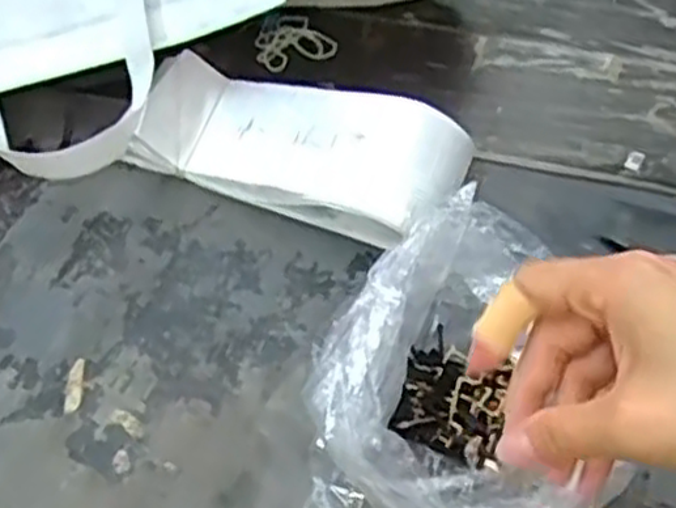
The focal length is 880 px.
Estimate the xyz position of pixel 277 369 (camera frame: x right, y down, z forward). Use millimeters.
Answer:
(-30, 57, 435)

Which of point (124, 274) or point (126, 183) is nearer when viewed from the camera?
point (124, 274)

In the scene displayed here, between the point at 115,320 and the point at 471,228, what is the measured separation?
0.188 meters

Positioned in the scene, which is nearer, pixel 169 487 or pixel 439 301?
pixel 169 487

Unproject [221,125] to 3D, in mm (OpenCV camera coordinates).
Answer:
(-69, -76, 517)

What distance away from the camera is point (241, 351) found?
44.4 centimetres

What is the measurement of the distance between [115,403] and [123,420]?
0.036ft

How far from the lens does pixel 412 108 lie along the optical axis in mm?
488

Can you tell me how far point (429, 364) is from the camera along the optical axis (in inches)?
16.47

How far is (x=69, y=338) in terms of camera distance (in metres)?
0.445

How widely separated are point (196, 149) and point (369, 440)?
237mm

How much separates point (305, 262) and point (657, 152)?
221 mm

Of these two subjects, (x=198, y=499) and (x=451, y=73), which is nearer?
(x=198, y=499)

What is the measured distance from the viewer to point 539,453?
1.053ft

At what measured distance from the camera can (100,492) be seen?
39.0cm

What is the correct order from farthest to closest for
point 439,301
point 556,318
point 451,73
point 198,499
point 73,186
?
point 451,73
point 73,186
point 439,301
point 198,499
point 556,318

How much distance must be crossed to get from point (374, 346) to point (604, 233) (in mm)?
197

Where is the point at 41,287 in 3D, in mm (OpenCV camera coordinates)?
(-161, 18, 470)

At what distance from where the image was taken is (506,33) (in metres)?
0.624

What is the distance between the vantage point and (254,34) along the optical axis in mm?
613

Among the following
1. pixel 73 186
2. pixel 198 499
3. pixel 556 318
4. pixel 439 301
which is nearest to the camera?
pixel 556 318

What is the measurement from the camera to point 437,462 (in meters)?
0.375

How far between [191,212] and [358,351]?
0.617ft
